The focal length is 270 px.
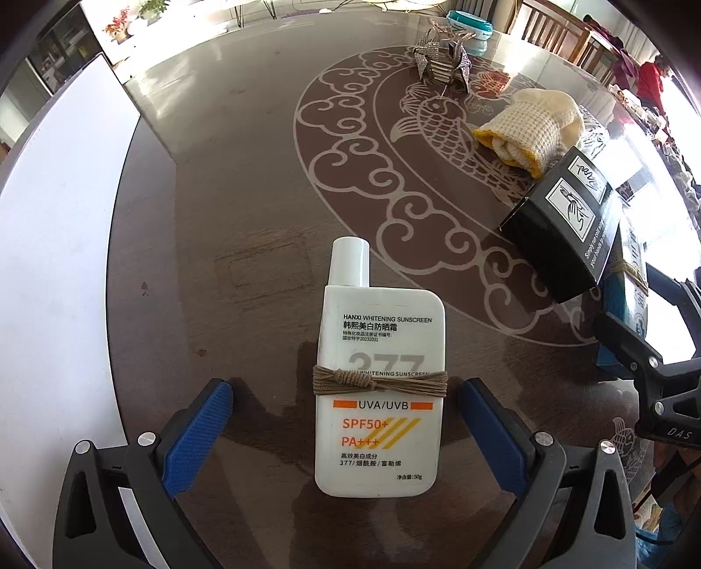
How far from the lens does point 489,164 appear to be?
0.13 m

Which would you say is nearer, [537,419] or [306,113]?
[537,419]

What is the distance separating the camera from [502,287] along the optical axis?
0.12 metres

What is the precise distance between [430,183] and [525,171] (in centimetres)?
7.8

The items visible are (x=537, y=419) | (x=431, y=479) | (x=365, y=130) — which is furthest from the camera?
(x=365, y=130)

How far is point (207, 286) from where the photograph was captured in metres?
0.12

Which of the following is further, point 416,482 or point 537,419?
point 537,419

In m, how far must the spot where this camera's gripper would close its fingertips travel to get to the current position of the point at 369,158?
0.12

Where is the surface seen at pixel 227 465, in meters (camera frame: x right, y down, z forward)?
(-0.052, 0.072, 0.097)

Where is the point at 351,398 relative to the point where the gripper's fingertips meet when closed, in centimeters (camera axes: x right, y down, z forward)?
(0.3, -0.6, -5.3)

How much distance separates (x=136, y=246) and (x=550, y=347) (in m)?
0.24

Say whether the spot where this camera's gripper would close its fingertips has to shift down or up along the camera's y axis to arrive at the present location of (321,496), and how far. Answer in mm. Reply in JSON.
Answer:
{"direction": "down", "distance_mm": 48}

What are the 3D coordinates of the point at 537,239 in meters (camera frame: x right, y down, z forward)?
(0.094, -0.031, 0.104)

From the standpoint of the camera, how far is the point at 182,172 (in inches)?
5.29

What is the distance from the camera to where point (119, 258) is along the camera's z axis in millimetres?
121

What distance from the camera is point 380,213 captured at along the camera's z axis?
12.4 centimetres

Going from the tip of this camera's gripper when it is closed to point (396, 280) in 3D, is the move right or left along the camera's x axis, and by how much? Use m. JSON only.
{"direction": "right", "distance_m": 0.023}

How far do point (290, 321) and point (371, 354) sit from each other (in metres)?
0.04

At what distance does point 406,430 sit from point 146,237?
0.532ft

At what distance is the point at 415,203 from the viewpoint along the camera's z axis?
0.13 meters

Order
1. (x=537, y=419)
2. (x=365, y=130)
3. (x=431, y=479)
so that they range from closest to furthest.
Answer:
(x=431, y=479), (x=537, y=419), (x=365, y=130)

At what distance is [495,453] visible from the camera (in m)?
0.07

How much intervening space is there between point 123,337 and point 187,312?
0.157 feet

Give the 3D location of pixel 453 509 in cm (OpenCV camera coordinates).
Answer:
(5.2, 9.7, 9.2)

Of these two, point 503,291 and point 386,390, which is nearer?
point 386,390

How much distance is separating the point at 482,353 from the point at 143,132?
29.4cm

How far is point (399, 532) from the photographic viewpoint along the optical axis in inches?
3.53
